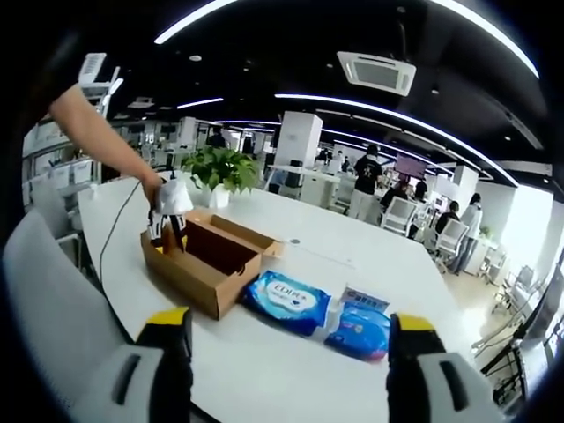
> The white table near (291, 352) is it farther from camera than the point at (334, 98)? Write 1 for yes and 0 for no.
0
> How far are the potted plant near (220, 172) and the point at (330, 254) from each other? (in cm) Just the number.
57
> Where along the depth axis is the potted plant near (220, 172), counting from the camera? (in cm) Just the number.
76
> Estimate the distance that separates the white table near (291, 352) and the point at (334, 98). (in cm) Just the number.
445
